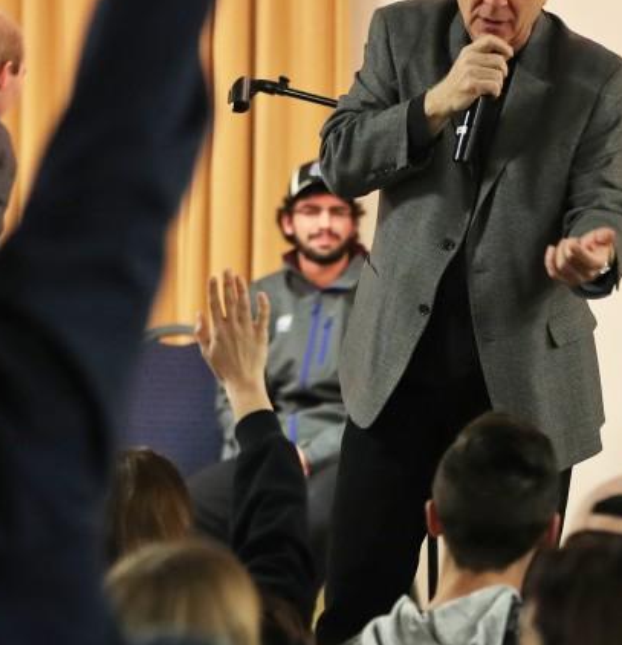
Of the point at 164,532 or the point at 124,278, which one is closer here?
the point at 124,278

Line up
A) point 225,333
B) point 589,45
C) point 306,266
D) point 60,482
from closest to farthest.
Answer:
1. point 60,482
2. point 225,333
3. point 589,45
4. point 306,266

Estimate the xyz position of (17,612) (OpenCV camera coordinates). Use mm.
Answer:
(-162, 160, 2379)

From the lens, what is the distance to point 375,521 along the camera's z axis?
6589 mm

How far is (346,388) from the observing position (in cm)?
676

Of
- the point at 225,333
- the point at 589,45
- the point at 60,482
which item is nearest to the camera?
the point at 60,482

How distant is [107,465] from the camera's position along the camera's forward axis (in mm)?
2516

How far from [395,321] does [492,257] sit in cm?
18

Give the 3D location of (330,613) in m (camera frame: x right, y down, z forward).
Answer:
(0.03, 0.44, 6.53)

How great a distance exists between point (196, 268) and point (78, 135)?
411 inches

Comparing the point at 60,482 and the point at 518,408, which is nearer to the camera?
the point at 60,482

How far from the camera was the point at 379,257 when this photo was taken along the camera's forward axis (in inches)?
267

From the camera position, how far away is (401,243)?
22.0 feet

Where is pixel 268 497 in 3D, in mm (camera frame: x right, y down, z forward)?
(-53, 219, 5376)

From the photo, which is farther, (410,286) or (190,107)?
(410,286)

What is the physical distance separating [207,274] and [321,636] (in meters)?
6.41

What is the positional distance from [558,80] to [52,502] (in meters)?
4.40

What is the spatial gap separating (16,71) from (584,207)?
2.18 meters

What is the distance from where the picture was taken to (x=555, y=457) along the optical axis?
237 inches

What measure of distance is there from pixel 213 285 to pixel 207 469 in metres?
5.16

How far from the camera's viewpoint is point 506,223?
6.66 meters

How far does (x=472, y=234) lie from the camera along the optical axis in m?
6.68

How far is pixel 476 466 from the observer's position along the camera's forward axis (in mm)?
5402
